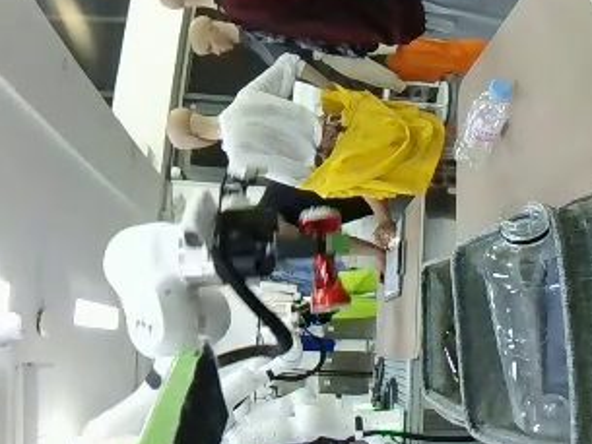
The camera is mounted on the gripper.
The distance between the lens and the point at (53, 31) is 358.9 centimeters.
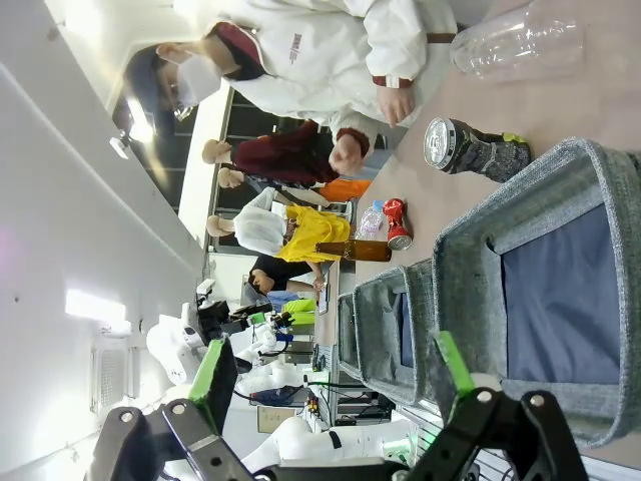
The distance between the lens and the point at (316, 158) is 239.6 centimeters.
